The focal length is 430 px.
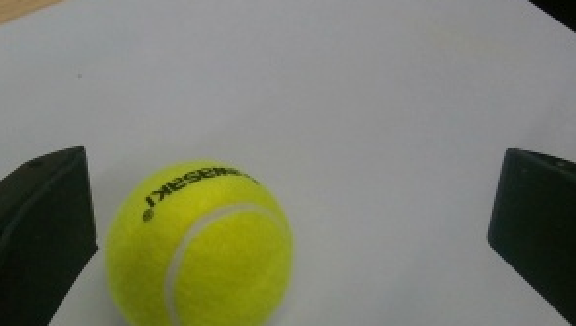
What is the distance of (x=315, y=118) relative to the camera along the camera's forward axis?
253 millimetres

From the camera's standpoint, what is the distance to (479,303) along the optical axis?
225mm

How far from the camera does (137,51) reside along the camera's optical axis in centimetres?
23.6

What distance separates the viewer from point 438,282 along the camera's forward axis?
223 mm

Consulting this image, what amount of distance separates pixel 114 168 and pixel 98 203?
2.0cm

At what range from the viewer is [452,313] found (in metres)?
0.217

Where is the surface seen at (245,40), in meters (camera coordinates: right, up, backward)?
(-0.028, 0.078, -0.267)

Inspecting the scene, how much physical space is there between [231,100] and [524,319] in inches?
7.54

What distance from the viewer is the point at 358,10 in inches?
12.53

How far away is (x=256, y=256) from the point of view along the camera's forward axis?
0.134 metres

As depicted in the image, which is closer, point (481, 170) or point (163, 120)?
point (163, 120)

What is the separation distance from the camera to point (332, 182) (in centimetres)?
23.4

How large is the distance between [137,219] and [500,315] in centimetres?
19.1

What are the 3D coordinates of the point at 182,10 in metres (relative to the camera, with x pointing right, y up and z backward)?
(-0.067, 0.097, -0.263)

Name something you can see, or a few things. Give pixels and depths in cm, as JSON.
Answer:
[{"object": "yellow tennis ball", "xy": [200, 256], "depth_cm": 12.5}]

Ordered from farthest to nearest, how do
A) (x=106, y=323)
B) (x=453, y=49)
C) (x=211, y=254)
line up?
1. (x=453, y=49)
2. (x=106, y=323)
3. (x=211, y=254)

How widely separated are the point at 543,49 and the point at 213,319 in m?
0.361

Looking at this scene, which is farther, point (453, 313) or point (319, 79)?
point (319, 79)
